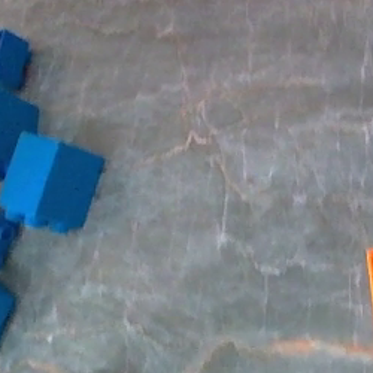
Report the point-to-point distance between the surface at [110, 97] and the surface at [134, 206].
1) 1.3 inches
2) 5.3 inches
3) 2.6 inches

3) 2.6 inches

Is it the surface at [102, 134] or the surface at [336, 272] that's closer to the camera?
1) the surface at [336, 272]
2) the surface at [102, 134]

1) the surface at [336, 272]

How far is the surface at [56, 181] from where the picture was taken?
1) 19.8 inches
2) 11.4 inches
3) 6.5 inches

2) 11.4 inches

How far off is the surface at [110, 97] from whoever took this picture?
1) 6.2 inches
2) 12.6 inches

2) 12.6 inches

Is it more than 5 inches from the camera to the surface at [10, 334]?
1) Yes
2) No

1) Yes

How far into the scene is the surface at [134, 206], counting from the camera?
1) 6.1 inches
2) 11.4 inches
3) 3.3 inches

2) 11.4 inches

